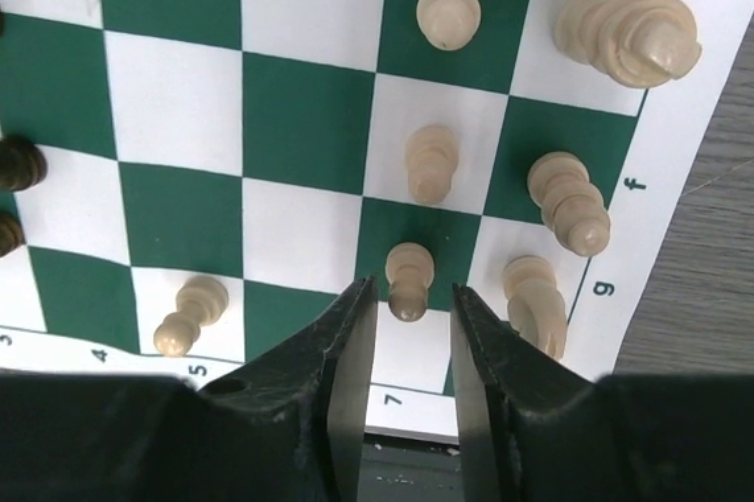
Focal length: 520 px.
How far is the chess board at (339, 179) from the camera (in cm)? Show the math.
Physical span ≈ 19.4 cm
Opposite edges: (46, 179), (684, 179)
Span in pixels = 684 - 46 = 638 px
Depth = focal length · physical span / span in pixels = 520 · 19.4 / 638 = 15.8 cm
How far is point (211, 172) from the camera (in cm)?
15.6
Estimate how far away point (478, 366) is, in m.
0.088
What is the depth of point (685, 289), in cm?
16.8
